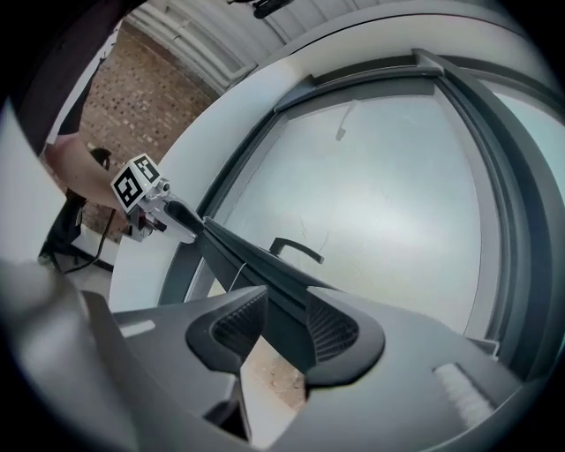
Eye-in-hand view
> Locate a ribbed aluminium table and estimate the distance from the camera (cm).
Not found.
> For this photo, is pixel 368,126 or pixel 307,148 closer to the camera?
Pixel 368,126.
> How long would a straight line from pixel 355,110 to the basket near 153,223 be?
Not visible.
